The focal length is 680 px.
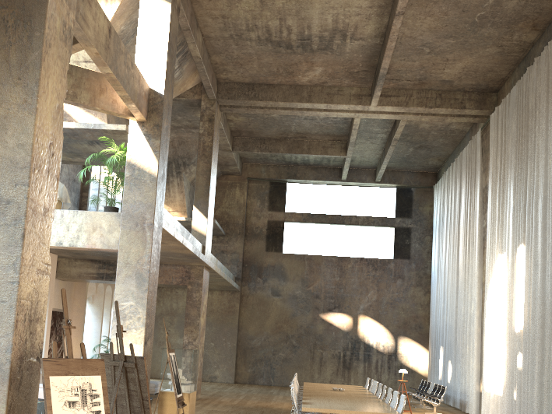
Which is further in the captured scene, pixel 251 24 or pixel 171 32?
pixel 251 24

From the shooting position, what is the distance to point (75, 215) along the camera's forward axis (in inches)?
509

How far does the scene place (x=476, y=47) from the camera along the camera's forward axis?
1749 centimetres

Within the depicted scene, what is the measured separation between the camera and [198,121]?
2271cm

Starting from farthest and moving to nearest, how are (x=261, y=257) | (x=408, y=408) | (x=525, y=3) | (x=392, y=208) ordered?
(x=392, y=208) → (x=261, y=257) → (x=408, y=408) → (x=525, y=3)

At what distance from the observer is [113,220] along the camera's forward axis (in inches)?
507

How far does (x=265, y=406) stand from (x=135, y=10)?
35.3 ft

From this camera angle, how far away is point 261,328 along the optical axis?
93.6 feet

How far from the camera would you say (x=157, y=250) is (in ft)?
42.0

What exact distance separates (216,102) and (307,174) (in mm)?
9432

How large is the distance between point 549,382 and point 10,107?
11.9 metres

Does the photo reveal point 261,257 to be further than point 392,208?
No

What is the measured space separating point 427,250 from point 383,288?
8.12ft

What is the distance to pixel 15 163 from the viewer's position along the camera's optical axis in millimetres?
5561

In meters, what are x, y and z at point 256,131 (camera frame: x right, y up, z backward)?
(-0.71, 2.70, -25.20)

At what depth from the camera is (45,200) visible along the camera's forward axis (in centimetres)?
585

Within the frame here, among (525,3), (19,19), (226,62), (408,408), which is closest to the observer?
(19,19)

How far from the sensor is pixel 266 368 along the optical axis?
28.2m

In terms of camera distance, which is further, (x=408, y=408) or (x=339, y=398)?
(x=408, y=408)

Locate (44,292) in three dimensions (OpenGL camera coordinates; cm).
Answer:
(-201, -74, -588)

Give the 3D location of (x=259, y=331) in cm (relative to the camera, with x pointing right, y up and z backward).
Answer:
(-69, -523, -2850)

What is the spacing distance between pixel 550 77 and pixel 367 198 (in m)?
43.2

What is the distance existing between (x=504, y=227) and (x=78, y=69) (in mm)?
11325
